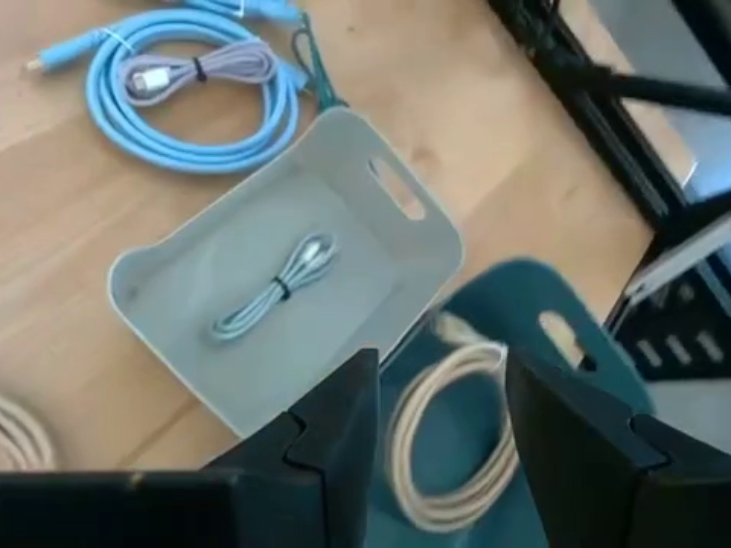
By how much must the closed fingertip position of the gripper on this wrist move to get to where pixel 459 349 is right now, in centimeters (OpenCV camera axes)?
(4.6, 3.0, 21.5)

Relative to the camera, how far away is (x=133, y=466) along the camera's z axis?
0.300m

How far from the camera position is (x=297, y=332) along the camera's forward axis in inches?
14.13

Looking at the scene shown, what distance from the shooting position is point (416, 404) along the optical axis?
1.017 feet

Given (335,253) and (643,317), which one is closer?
(335,253)

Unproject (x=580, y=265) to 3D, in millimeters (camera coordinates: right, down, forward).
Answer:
(234, -9, 521)

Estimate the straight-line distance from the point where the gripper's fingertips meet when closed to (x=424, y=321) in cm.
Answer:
22.3

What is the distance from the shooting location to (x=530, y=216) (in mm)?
505

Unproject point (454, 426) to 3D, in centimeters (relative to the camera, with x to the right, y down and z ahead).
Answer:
(7.4, 12.6, 40.1)

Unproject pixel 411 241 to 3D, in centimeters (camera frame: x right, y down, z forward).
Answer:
(3.6, -2.5, 37.2)

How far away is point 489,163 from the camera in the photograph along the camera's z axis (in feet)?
1.632

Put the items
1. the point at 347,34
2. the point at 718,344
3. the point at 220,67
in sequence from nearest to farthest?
the point at 220,67, the point at 347,34, the point at 718,344

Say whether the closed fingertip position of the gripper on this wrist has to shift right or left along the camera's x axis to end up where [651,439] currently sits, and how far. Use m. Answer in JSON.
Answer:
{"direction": "right", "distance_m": 0.021}

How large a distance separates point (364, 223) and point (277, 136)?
93mm

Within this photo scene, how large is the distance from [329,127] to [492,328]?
0.187 metres

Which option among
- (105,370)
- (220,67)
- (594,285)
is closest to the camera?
(105,370)

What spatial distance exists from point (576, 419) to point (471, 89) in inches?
19.54

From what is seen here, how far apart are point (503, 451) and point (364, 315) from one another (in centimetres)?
16.7

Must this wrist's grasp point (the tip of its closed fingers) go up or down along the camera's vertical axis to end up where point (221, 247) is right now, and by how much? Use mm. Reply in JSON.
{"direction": "up", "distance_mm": 39}

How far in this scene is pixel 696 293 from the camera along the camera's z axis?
598 millimetres

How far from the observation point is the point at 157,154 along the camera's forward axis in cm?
33.6

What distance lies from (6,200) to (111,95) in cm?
9.3

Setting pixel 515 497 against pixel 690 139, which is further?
pixel 690 139

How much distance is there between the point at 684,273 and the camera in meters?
0.594

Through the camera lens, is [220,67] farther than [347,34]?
No

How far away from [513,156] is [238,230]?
309 mm

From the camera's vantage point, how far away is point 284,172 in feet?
1.217
